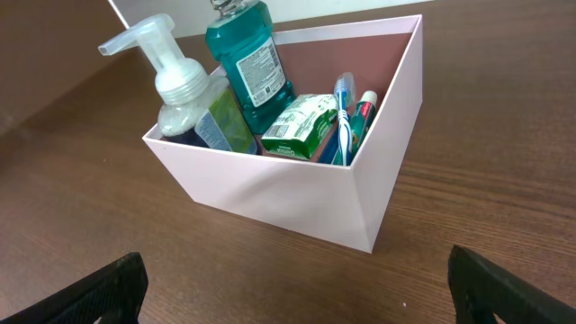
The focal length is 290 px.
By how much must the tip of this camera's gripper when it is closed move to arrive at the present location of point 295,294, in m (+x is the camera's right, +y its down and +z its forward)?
(0.008, 0.061, 0.115)

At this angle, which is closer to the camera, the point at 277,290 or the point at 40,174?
the point at 277,290

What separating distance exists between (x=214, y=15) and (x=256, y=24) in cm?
51.0

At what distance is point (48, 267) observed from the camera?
1.028 ft

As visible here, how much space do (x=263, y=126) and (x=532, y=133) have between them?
0.26 metres

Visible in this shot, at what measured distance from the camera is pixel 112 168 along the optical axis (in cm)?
42.2

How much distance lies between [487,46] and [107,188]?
0.52m

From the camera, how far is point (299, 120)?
11.82 inches

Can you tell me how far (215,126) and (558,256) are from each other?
0.843 ft

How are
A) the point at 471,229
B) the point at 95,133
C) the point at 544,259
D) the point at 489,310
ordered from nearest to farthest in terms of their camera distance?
the point at 489,310, the point at 544,259, the point at 471,229, the point at 95,133

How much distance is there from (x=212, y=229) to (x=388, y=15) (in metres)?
0.47

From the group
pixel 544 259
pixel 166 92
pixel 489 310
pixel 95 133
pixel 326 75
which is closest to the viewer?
pixel 489 310

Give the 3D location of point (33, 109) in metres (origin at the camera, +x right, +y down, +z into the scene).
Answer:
(-0.657, -0.136, 0.754)

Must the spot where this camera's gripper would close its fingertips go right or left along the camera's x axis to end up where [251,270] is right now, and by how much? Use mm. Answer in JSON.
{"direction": "left", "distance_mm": 27}

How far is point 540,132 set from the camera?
0.24 metres

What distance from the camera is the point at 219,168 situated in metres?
0.22

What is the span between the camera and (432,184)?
24.0 centimetres

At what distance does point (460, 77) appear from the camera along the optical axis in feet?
1.07

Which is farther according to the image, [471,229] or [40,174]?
[40,174]

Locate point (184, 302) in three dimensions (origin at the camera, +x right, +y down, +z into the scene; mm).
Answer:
(-81, 113, 233)

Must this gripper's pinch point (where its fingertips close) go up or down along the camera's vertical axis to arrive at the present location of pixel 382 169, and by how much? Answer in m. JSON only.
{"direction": "up", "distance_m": 0.029}

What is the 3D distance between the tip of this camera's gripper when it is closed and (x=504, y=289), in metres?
0.06

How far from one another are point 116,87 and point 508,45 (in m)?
0.75

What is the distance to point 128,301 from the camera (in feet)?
0.28

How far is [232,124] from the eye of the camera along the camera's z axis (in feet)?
0.90

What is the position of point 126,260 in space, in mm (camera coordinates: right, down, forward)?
(-47, 29, 85)

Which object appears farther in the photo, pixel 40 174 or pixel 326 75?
pixel 40 174
